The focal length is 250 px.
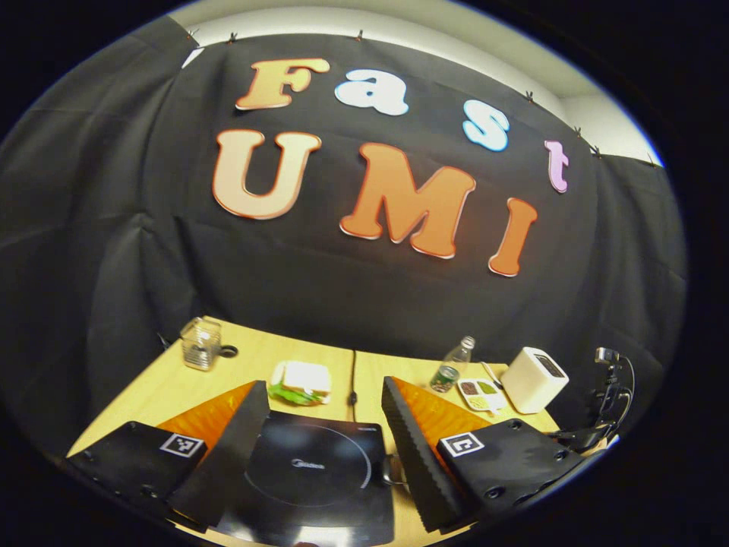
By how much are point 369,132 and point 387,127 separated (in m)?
0.058

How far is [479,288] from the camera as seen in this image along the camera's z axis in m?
0.736

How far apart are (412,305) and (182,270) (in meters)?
0.814

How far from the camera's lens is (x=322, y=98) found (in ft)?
1.731

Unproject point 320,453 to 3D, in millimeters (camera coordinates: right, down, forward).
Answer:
(-52, 321, 279)

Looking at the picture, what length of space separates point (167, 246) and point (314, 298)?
56.8 cm

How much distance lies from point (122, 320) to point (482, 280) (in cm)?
119.3

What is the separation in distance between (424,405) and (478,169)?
2.436ft

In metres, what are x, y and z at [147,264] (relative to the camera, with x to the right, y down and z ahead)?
(-0.725, -0.039, 0.580)

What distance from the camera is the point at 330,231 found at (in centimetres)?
64.5

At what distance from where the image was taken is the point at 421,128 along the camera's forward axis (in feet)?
1.891

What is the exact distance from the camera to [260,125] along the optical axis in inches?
21.01

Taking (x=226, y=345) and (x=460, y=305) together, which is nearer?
(x=226, y=345)

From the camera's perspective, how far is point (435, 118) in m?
0.570

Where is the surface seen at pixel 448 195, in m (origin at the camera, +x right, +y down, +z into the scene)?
(0.245, -0.247, 0.632)

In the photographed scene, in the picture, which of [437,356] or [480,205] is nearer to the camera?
[480,205]

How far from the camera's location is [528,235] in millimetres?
698

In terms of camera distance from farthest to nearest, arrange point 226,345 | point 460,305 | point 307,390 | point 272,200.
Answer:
1. point 460,305
2. point 272,200
3. point 226,345
4. point 307,390

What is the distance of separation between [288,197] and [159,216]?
0.467 m

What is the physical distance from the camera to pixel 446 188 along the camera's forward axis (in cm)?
62.6

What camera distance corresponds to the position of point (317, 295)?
702 millimetres

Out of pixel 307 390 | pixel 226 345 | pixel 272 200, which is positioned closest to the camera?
pixel 307 390
